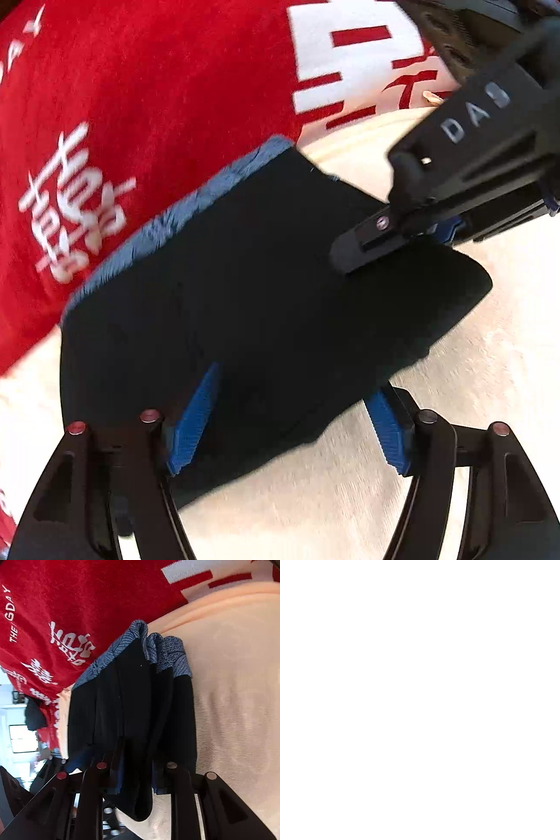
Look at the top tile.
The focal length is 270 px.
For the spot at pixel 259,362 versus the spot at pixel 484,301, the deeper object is the spot at pixel 484,301.
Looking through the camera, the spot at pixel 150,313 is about 0.163 meters away.
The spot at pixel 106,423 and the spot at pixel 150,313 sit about 0.089 meters from each other.
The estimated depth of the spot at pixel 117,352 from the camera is 0.160 meters.
